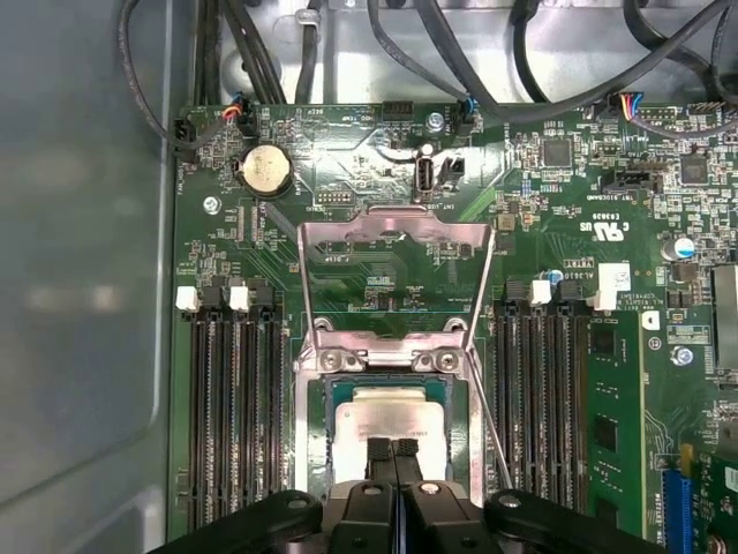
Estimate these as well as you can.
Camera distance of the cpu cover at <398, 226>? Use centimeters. Around 18.3cm.
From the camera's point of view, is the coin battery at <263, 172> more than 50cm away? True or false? False.
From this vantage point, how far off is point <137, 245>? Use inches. Approximately 6.6in.
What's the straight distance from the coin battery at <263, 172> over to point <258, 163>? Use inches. 0.2in
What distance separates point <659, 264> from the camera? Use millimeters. It's about 189mm away.
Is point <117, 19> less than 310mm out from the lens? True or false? True.
